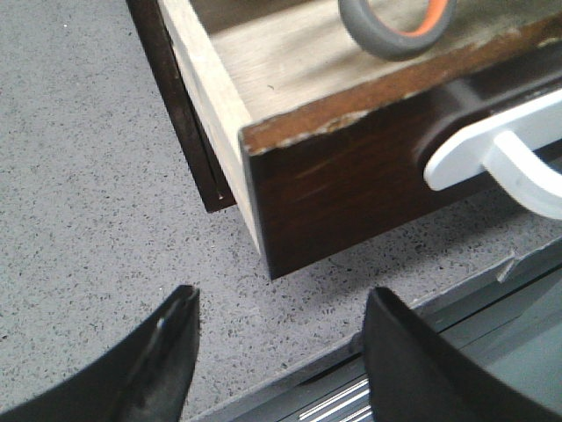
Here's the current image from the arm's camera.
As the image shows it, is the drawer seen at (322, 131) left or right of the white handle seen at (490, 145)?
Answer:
left
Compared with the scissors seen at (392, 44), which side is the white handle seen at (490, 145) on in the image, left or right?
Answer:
right
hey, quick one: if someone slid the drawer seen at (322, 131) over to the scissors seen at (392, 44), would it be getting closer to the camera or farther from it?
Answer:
farther
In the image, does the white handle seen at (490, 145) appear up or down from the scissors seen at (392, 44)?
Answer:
down
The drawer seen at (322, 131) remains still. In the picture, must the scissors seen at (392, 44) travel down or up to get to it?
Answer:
down
